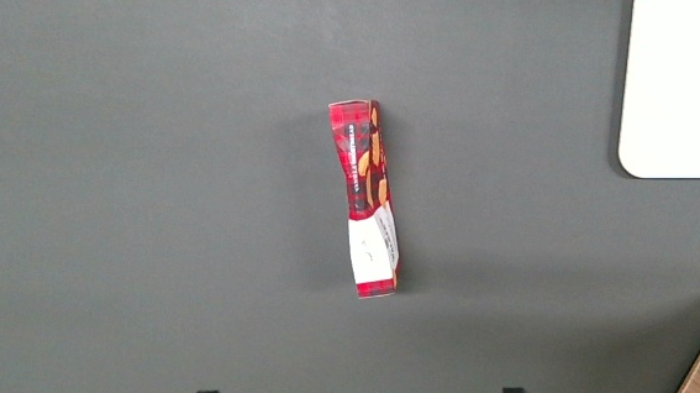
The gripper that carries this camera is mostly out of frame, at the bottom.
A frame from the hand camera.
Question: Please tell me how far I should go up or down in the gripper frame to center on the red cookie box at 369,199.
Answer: up: 3.5cm

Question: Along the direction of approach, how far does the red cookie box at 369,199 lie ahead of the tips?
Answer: ~36.4cm

